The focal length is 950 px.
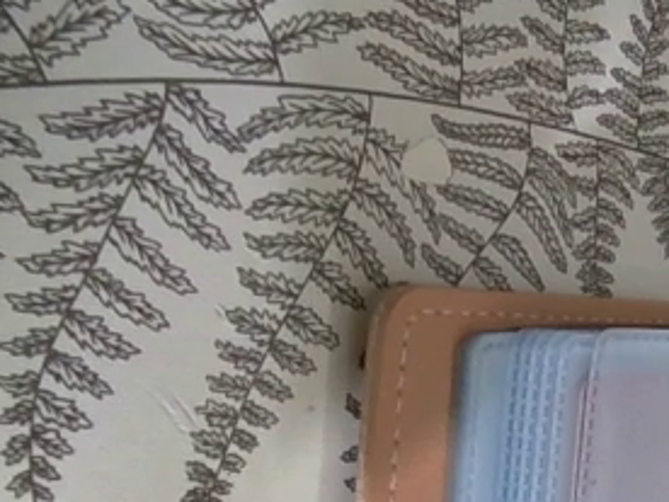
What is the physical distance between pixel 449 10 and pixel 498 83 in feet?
0.037

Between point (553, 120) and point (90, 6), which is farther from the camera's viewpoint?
point (553, 120)

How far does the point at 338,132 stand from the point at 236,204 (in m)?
0.015

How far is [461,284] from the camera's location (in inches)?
4.79

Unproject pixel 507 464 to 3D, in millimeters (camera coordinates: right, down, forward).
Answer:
(21, 26, 112)

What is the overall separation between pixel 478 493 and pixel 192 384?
0.120 ft

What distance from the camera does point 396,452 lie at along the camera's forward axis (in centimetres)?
10.9

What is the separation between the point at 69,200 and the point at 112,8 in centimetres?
1.9

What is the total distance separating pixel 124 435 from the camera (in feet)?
0.326

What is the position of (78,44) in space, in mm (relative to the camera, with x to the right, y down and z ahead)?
(-24, -19, 97)

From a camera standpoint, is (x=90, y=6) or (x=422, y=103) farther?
(x=422, y=103)

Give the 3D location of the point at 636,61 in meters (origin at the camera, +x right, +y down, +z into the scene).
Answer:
(0.044, -0.028, 0.137)

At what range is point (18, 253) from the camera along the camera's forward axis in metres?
0.094

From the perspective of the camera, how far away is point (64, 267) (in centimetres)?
9.6

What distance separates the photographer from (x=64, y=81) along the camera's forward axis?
96 mm

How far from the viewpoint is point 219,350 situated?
10.5 centimetres

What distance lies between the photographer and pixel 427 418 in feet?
0.362

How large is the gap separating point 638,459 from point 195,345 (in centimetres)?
6.0

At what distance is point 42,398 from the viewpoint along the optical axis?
0.095 m
